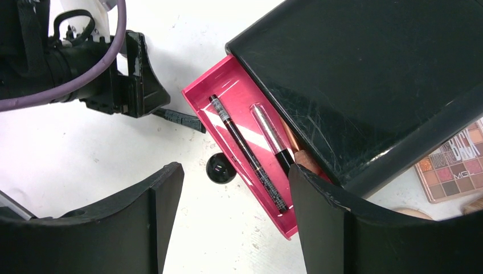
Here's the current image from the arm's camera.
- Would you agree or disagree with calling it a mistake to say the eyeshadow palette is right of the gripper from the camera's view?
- Disagree.
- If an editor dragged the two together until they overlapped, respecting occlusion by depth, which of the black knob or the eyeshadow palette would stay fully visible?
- The black knob.
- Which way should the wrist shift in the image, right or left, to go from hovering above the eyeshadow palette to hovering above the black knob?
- Left.
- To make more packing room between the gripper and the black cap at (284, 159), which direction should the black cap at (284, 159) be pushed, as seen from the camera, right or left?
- Right.
